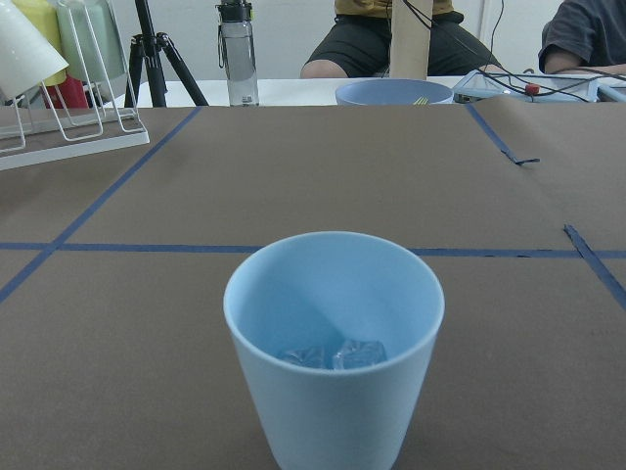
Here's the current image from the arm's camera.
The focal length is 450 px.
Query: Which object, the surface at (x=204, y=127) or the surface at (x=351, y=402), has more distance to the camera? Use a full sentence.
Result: Measured from the camera, the farther of the surface at (x=204, y=127) and the surface at (x=351, y=402) is the surface at (x=204, y=127).
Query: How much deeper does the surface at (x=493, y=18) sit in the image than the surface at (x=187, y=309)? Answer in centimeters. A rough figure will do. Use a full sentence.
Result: Compared with the surface at (x=187, y=309), the surface at (x=493, y=18) is farther from the lens by 201 centimetres.
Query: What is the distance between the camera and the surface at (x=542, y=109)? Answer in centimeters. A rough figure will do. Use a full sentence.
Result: The camera is separated from the surface at (x=542, y=109) by 63 centimetres.
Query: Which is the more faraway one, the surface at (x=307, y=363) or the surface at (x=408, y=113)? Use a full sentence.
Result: Of the surface at (x=307, y=363) and the surface at (x=408, y=113), the camera is farther from the surface at (x=408, y=113).
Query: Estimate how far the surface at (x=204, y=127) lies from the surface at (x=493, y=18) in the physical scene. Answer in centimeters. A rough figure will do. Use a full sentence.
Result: As the crow flies, the surface at (x=493, y=18) to the surface at (x=204, y=127) is 221 centimetres.
